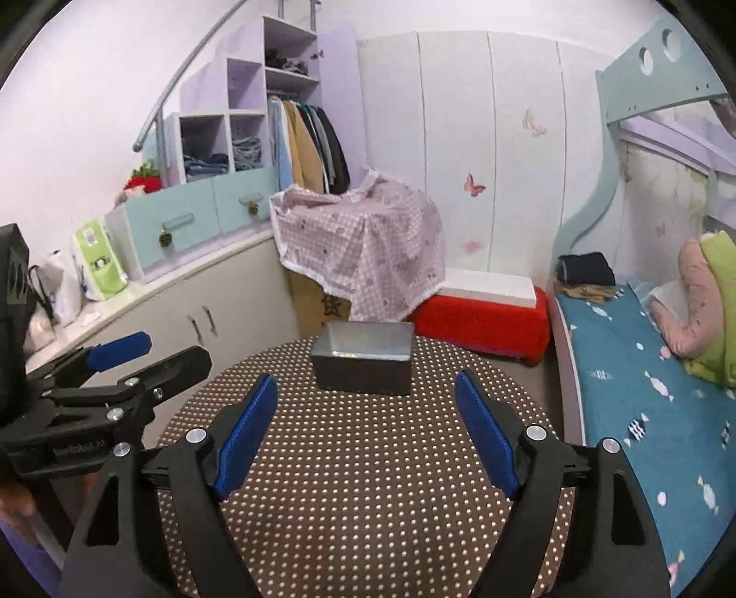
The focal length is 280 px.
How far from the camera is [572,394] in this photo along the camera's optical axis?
737mm

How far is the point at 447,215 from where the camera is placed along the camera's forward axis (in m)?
1.56

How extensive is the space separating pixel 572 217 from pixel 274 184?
1.58 m

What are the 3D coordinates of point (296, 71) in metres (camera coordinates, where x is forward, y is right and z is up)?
(1.205, -0.388, 1.374)

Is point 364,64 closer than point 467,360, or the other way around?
point 467,360

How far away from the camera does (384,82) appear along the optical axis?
1.29 m

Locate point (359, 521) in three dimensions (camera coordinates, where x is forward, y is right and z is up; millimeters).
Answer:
(236, -4, -226)

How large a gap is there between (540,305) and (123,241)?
6.154ft

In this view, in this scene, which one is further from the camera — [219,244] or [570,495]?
[219,244]

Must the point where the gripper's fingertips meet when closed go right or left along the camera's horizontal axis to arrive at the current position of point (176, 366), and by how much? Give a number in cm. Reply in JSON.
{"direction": "left", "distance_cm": 8.9}

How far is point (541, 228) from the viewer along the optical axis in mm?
1332

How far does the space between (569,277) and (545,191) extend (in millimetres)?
494

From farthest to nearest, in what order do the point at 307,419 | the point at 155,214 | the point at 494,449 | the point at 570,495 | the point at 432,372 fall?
the point at 155,214 > the point at 432,372 > the point at 307,419 > the point at 570,495 > the point at 494,449

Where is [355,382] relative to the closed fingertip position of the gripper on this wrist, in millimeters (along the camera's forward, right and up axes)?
(277, -12, -74)

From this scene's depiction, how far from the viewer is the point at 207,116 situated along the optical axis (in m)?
0.84

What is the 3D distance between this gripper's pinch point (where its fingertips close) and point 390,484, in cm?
22.3

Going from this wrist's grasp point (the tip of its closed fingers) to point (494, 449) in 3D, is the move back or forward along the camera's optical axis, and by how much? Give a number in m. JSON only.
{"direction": "back", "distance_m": 0.052}

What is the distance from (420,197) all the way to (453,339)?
30.60 inches

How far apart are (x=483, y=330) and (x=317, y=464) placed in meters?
1.28

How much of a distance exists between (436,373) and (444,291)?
42.29 inches

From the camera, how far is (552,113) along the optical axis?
990 millimetres

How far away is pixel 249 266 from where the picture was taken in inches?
42.90

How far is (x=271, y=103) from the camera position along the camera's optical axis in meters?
1.09

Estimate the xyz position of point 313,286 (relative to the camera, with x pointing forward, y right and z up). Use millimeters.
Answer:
(1259, -223, 90)

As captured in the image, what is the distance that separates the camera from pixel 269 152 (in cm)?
118.7

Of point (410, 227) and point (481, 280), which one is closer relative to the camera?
point (410, 227)

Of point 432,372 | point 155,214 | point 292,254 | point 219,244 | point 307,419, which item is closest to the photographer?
point 307,419
